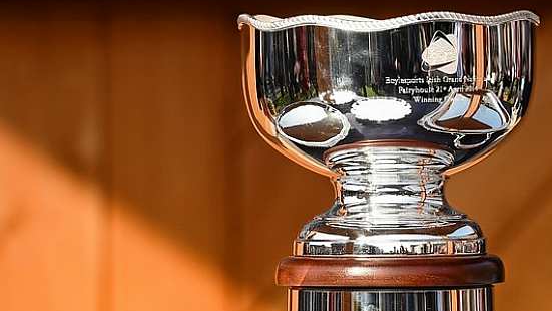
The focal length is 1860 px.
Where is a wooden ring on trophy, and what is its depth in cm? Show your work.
Location: (389, 271)
Edge pixels: (277, 273), (501, 271)
Size in pixels = sqrt((501 - 277)^2 + (273 - 271)^2) = 224 px
Physical size: about 17.9 cm
Distance from the camera = focal length * physical size / size in pixels = 1860 * 17.9 / 224 = 148.6 cm
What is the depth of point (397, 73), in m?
1.483
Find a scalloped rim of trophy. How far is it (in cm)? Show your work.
Location: (379, 25)
Edge pixels: (237, 22), (538, 19)
Size in pixels = sqrt((538 - 237)^2 + (22 - 19)^2) = 301 px
Physical size: about 24.2 cm
Distance from the camera = focal length * physical size / size in pixels = 1860 * 24.2 / 301 = 149.5 cm
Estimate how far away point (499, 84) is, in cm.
152.8
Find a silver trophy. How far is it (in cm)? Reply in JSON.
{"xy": [389, 171], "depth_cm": 154.8}
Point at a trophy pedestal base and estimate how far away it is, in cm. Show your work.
Location: (391, 307)
Edge pixels: (291, 305), (491, 307)
Size in pixels = sqrt((491 - 291)^2 + (307 - 305)^2) = 200 px
Physical size: about 16.0 cm
Distance from the camera = focal length * physical size / size in pixels = 1860 * 16.0 / 200 = 148.8 cm
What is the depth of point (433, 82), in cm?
149.2
